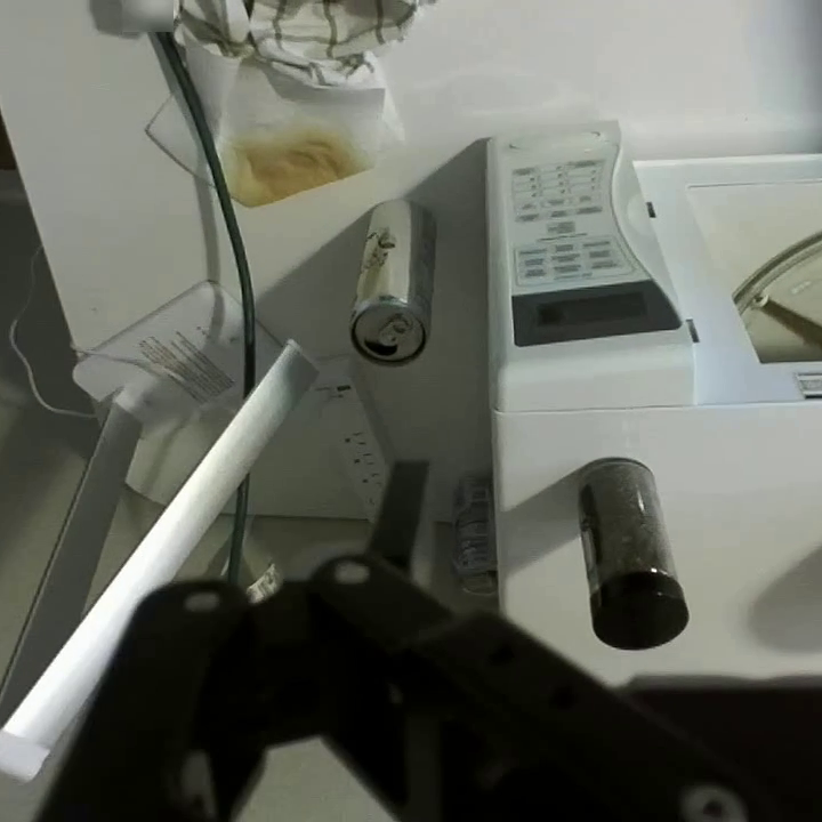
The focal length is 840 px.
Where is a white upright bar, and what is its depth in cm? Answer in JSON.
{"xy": [155, 562], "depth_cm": 54.6}
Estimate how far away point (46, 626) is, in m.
0.569
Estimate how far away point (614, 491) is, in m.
0.424
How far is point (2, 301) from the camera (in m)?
1.159
